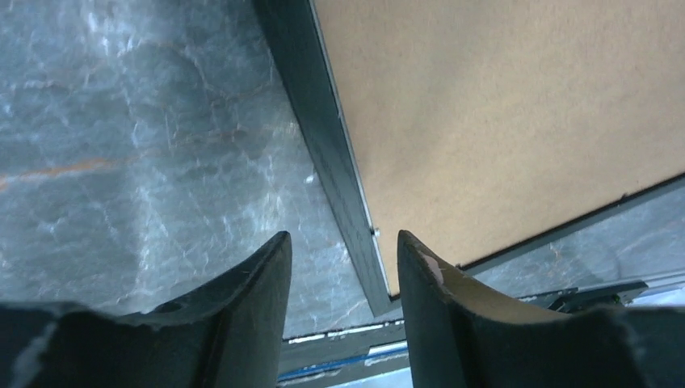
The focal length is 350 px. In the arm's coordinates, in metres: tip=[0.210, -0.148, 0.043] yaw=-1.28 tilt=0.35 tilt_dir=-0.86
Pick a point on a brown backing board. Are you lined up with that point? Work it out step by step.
Brown backing board: pixel (512, 99)
Where the gripper would land: (322, 189)
Gap right in the image ≈ 0.100 m
Gap up in the image ≈ 0.033 m
Image right, in the arm's axes = (cos(yaw), sin(yaw)) = (cos(-1.28), sin(-1.28)) = (0.287, -0.958)
Image up, in the arm's axes = (-sin(yaw), cos(yaw)) = (0.958, 0.287)
Move = gap right × image right + gap up × image up = 0.100 × (0.287, -0.958) + 0.033 × (0.958, 0.287) = (0.060, -0.086) m
New position = tip + move = (0.210, -0.148) + (0.060, -0.086) = (0.270, -0.234) m
Length of the move = √(0.060² + (-0.086)²) = 0.105 m
Lined up (within 0.02 m)? 0.105 ≥ 0.02, so no
